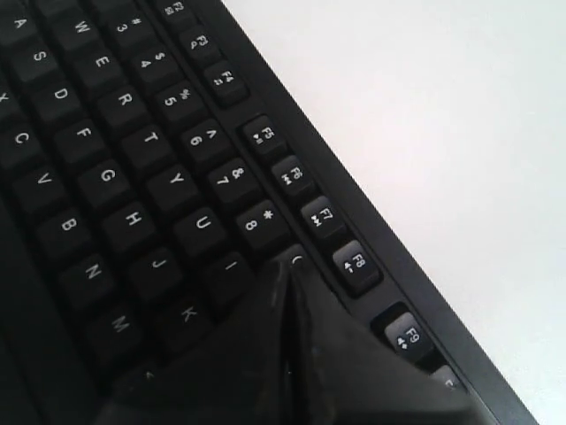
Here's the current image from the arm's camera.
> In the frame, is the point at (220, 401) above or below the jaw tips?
In the frame, the point at (220, 401) is below the jaw tips.
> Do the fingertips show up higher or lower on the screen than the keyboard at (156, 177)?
The fingertips are lower in the picture.
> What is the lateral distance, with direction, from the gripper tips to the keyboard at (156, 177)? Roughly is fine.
Roughly 0.05 m to the left for the keyboard at (156, 177).
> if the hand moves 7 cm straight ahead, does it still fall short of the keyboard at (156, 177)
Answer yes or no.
No.
